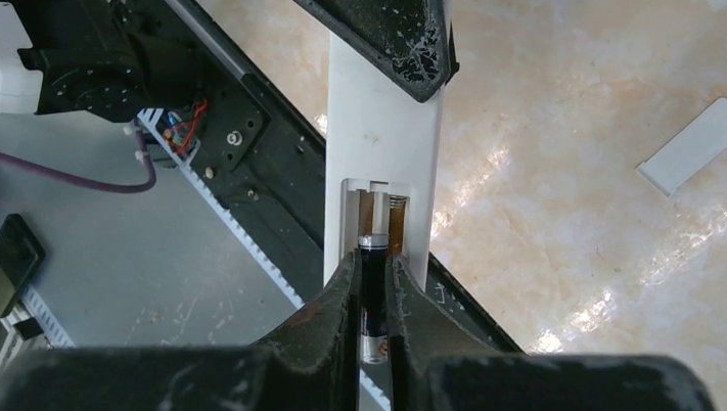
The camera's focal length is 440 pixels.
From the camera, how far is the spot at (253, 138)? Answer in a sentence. The picture puts the spot at (253, 138) at a depth of 40.0 cm.
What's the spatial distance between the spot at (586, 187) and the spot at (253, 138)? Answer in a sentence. The 3D distance between the spot at (586, 187) and the spot at (253, 138) comes to 27.6 cm.
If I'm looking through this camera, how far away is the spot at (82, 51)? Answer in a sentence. The estimated depth of the spot at (82, 51) from the camera is 30.0 cm.
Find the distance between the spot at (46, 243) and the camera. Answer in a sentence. The spot at (46, 243) lies at roughly 60.1 cm from the camera.
